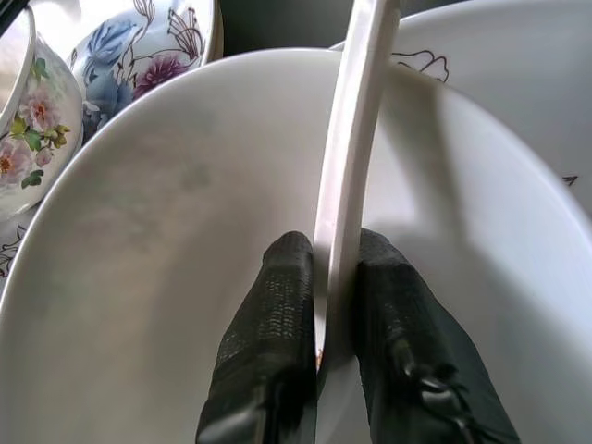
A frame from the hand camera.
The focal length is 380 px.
Question: What distance separates the spot at pixel (560, 289) from the spot at pixel (338, 313)? Measure in centimetres.
Answer: 5

Question: Looking at this photo, what's the depth of the point near (357, 129)? Measure in centimetres.
Answer: 8

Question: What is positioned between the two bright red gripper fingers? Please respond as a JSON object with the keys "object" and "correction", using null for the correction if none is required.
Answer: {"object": "a long, narrow white object", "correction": "The gripper fingers are black, not bright red."}

Question: How far is the spot at pixel (95, 412) from the point near (357, 129)? Measure in centimetres.
Answer: 11

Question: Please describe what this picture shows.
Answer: Two black gripper fingers are positioned around a long, narrow white object in front of a large, round white dish, with flower-decorated crockery at the upper left and more white crockery at the right.

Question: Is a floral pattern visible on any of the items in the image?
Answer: Yes, on the left.

